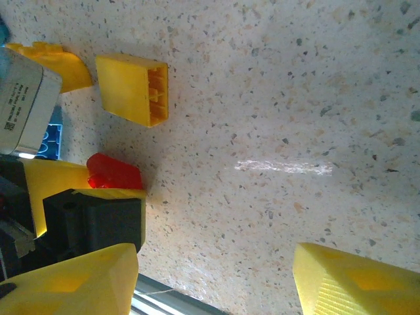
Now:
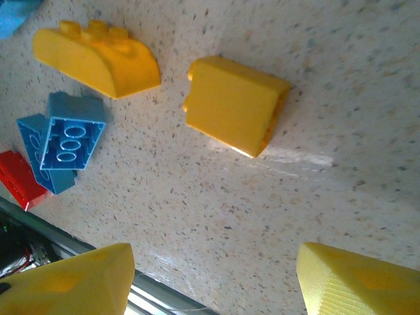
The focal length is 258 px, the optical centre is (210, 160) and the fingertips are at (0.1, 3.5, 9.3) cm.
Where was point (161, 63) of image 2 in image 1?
[89, 68]
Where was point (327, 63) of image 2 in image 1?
[183, 42]
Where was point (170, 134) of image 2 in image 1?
[108, 125]
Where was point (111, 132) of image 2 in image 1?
[72, 134]
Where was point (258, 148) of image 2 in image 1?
[149, 119]
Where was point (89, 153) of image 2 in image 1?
[57, 154]
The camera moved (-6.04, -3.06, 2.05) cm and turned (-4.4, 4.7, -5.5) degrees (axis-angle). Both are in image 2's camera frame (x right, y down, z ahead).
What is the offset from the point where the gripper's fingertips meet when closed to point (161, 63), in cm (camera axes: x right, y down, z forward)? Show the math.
In image 1: (89, 68)
Lens distortion: small
With the camera's turn undone = (89, 68) rotated by (4.4, -4.7, 5.5) degrees = (69, 27)
Parallax in x = 69 - 161 = -92 px
Pixels from centre = 69 - 210 = -141 px
Depth = (focal length * move right - pixels from centre * move ahead) / parallax = (258 * (-6.04) - (-141) * 2.05) / (-92) = (-1558.32 - (-289.05)) / (-92) = -1269.27 / (-92) = 13.8 cm
Right of the camera = (x - centre x) * depth / focal length = (161 - 210) * 13.8 / 258 = -2.6 cm
Down from the camera = (y - centre y) * depth / focal length = (63 - 160) * 13.8 / 258 = -5.2 cm
From the fingertips = (right, down, depth) - fingertips = (-2.6, -5.2, 13.8) - (0.1, 3.5, 9.3) = (-2.7, -8.7, 4.5) cm
Is that point where the fingertips would close? no
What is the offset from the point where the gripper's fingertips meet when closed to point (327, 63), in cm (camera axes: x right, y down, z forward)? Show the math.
In image 1: (183, 42)
Lens distortion: small
With the camera's turn undone = (183, 42) rotated by (4.4, -4.7, 5.5) degrees = (173, 12)
Parallax in x = 173 - 327 = -154 px
Pixels from centre = 173 - 210 = -37 px
Depth = (focal length * move right - pixels from centre * move ahead) / parallax = (258 * (-6.04) - (-37) * 2.05) / (-154) = (-1558.32 - (-75.85)) / (-154) = -1482.47 / (-154) = 9.6 cm
Right of the camera = (x - centre x) * depth / focal length = (327 - 210) * 9.6 / 258 = 4.4 cm
Down from the camera = (y - centre y) * depth / focal length = (63 - 160) * 9.6 / 258 = -3.6 cm
From the fingertips = (right, down, depth) - fingertips = (4.4, -3.6, 9.6) - (0.1, 3.5, 9.3) = (4.3, -7.1, 0.3) cm
Is that point where the fingertips would close? no
